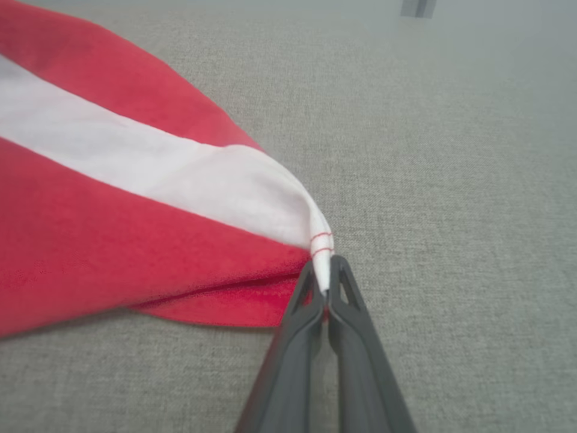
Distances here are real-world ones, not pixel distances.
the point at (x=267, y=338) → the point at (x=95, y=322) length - 2.3 inches
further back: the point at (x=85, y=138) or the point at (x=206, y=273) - the point at (x=85, y=138)
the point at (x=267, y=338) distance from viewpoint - 3.8 inches
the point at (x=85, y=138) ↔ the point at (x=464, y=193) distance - 6.7 inches
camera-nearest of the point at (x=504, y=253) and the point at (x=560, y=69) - the point at (x=504, y=253)
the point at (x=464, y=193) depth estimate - 5.1 inches
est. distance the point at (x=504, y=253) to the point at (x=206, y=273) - 4.5 inches
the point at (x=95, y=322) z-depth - 4.0 inches
